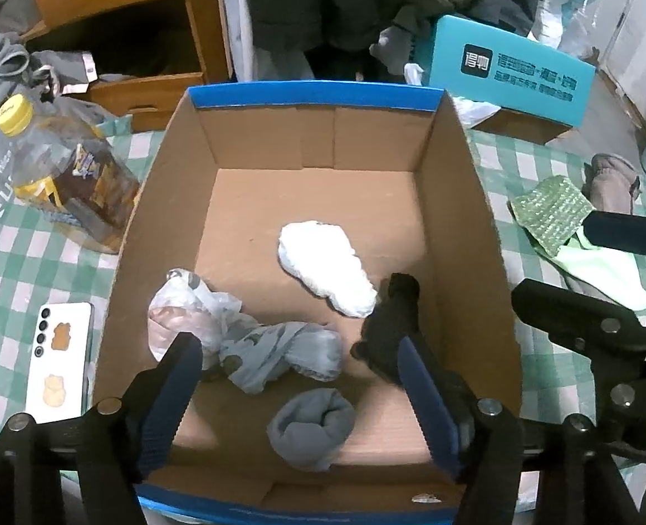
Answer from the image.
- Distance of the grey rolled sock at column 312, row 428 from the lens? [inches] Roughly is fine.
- about 8 in
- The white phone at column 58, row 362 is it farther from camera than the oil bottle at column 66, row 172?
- yes
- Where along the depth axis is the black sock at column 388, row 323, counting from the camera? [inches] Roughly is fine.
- about 10 in
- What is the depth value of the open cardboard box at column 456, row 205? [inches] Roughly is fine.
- about 10 in
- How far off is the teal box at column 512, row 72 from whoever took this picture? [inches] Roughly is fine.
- about 17 in
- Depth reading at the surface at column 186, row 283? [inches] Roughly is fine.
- about 9 in
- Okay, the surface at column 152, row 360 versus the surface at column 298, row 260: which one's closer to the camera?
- the surface at column 152, row 360
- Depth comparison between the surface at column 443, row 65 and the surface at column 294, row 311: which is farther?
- the surface at column 443, row 65
